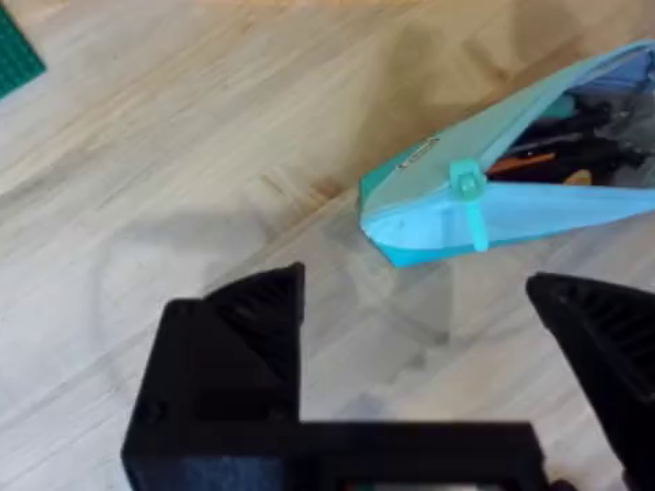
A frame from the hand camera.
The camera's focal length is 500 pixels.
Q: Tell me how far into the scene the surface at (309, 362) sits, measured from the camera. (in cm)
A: around 37.8cm
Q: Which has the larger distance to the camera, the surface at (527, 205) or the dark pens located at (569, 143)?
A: the dark pens located at (569, 143)
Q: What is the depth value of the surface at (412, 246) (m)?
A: around 0.362m
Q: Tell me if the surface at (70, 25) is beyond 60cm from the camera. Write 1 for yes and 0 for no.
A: 0
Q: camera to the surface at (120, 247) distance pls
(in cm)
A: around 36.0cm
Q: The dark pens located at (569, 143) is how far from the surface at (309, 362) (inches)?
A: around 10.1in
